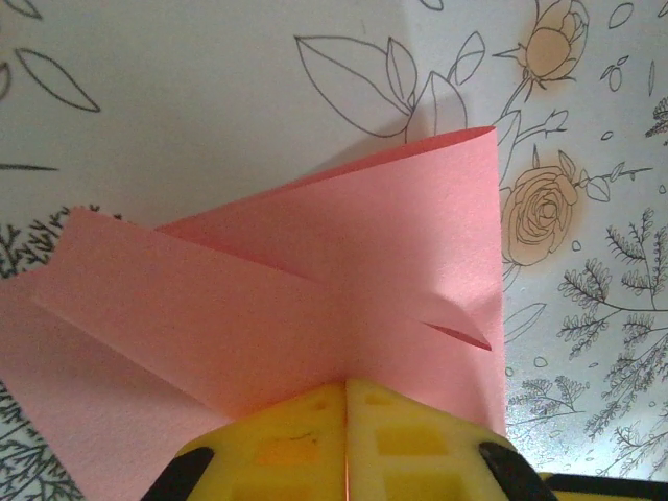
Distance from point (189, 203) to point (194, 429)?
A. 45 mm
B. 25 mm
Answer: A. 45 mm
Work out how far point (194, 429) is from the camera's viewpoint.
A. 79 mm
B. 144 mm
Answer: A. 79 mm
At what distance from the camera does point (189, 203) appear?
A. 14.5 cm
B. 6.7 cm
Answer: B. 6.7 cm
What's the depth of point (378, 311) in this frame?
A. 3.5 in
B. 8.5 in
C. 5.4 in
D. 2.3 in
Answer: A. 3.5 in
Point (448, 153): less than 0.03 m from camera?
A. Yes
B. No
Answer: B. No
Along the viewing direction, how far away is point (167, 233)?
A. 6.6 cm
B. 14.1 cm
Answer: A. 6.6 cm
